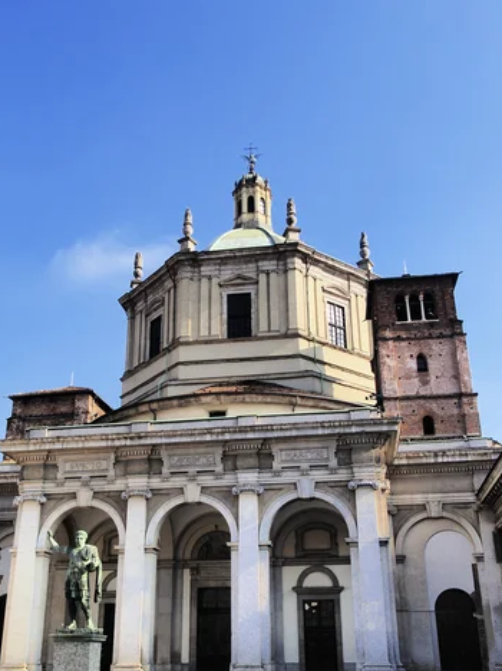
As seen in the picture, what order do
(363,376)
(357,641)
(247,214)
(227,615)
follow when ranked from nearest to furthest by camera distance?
(357,641) < (227,615) < (363,376) < (247,214)

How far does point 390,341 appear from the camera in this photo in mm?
37817

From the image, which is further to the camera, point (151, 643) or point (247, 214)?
point (247, 214)

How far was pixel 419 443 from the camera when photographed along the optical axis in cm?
3274

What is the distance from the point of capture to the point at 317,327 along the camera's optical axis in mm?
37282

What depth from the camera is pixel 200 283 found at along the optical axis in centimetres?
3853

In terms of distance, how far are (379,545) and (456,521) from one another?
5742 millimetres

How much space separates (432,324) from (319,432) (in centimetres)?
1274

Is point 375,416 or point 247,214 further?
point 247,214

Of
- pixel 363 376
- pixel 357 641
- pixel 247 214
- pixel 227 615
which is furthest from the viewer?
pixel 247 214

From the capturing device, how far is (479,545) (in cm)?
3008

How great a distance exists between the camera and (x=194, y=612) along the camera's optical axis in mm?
30597

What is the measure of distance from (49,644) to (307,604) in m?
10.7

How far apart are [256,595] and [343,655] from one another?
5184 millimetres

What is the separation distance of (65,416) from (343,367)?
17092mm

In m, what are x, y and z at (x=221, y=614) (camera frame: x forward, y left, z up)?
(30.77, 1.23, -11.72)

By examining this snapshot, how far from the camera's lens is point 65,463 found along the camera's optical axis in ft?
97.9

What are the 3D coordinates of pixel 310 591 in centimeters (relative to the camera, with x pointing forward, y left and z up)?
(2973, -241, -1035)

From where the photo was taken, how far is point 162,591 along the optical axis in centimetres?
3069

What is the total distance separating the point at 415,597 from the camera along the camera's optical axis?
29963mm

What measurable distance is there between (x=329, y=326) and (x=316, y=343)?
216cm

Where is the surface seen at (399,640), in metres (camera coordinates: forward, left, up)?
(28.85, -5.84, -11.98)

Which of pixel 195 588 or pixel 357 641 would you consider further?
pixel 195 588
